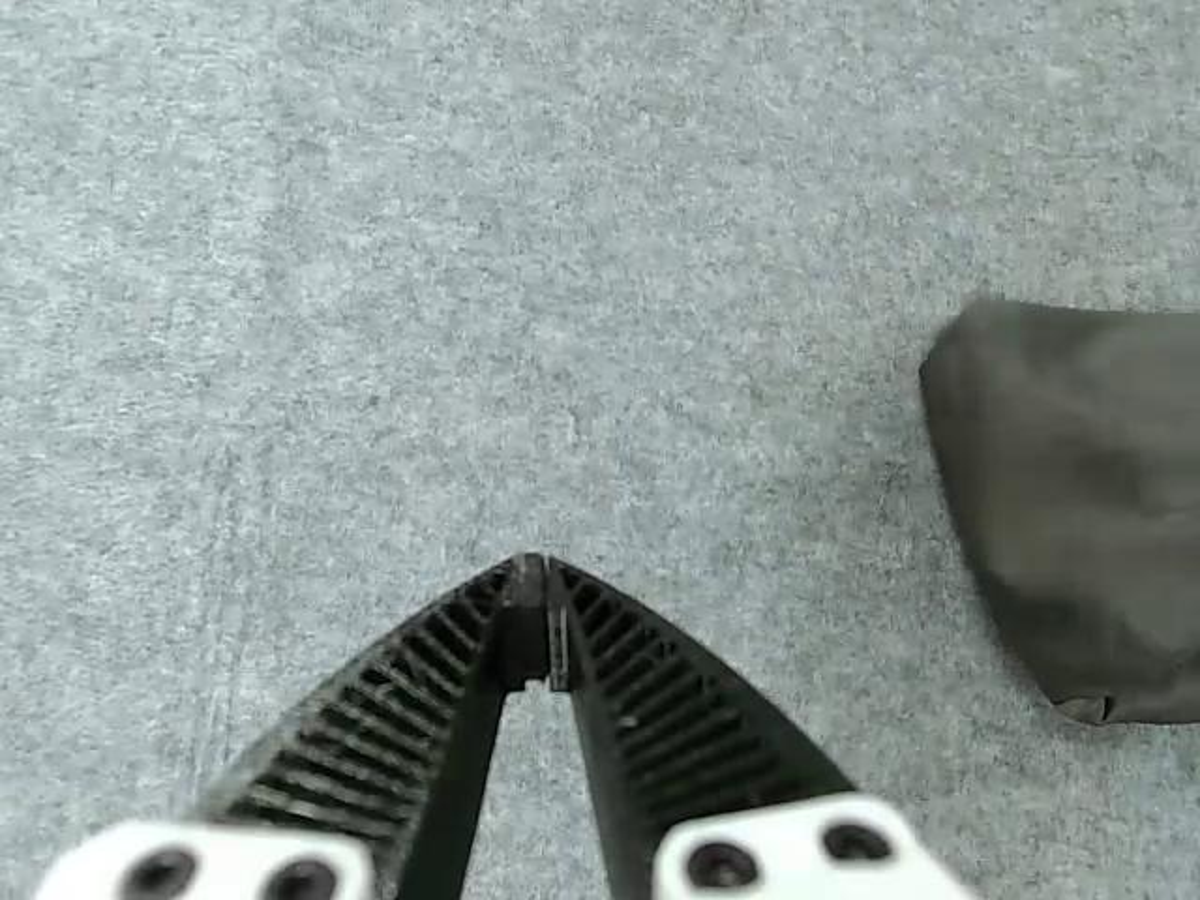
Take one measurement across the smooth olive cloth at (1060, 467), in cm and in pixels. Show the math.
True size ≈ 15.6 cm
Opposite edges: (1060, 310), (1060, 709)
Apparent size = 709 - 310 = 399 px
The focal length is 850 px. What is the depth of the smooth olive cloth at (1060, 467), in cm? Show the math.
Distance = focal length × true size / apparent size = 850 × 15.6 / 399 = 33.2 cm
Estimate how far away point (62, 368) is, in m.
0.34
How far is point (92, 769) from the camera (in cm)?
31.2
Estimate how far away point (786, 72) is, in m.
0.37
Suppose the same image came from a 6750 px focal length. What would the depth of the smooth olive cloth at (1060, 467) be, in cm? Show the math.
Distance = focal length × true size / apparent size = 6750 × 15.6 / 399 = 263.9 cm
